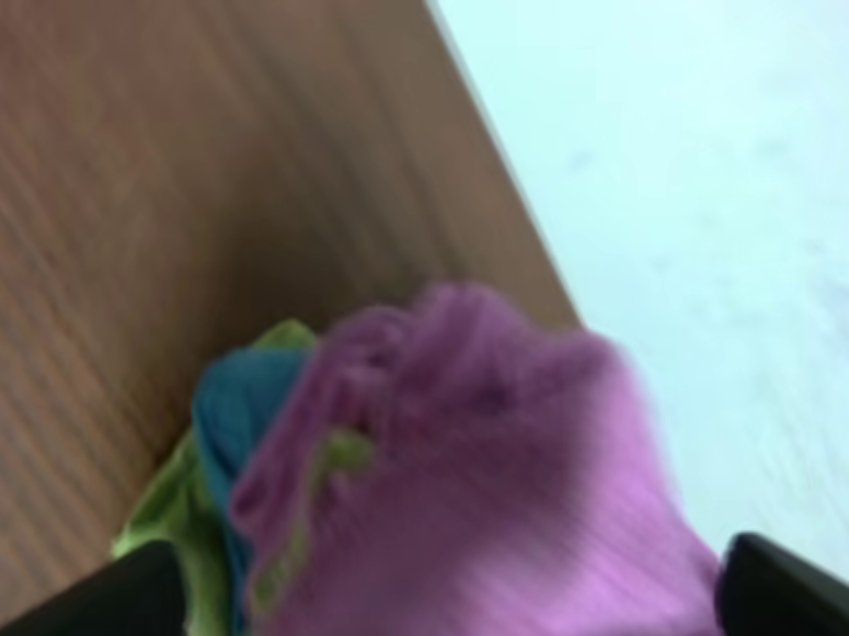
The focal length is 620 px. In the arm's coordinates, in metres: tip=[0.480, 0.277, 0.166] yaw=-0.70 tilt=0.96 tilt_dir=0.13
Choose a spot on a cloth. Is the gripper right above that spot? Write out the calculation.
Cloth: pixel (248, 382)
Spot straight below the gripper: (96, 505)
Error right in the image ≈ 0.031 m
Error up in the image ≈ 0.043 m
Image right, in the arm's axes = (cos(yaw), sin(yaw)) = (cos(-0.70), sin(-0.70)) = (0.765, -0.644)
Image up, in the arm's axes = (-sin(yaw), cos(yaw)) = (0.644, 0.765)
Move = error right × image right + error up × image up = 0.031 × (0.765, -0.644) + 0.043 × (0.644, 0.765) = (0.051, 0.013) m
New position = tip + move = (0.480, 0.277) + (0.051, 0.013) = (0.531, 0.290) m
Distance to move = √(0.051² + 0.013²) = 0.053 m
Lined up (within 0.02 m)? 0.053 ≥ 0.02, so no
